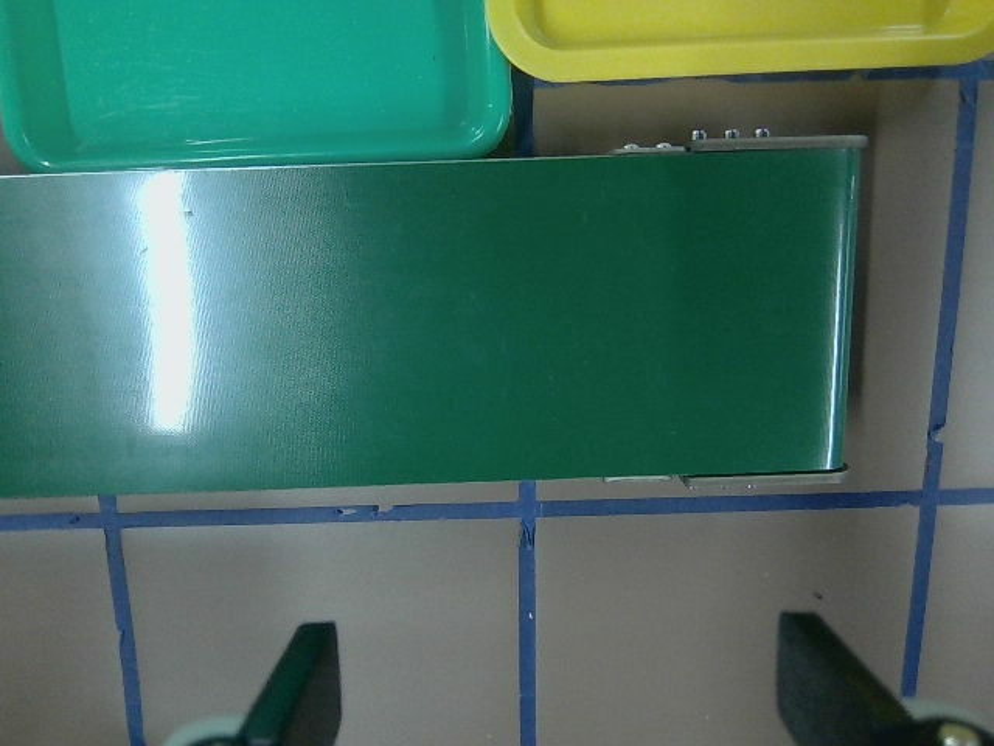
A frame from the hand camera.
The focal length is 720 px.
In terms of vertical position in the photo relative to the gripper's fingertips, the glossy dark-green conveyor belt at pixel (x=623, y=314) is further up.
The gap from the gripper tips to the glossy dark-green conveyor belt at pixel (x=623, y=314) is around 19.6 cm.
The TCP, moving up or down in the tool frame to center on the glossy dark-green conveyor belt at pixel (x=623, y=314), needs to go 6.5 cm up.
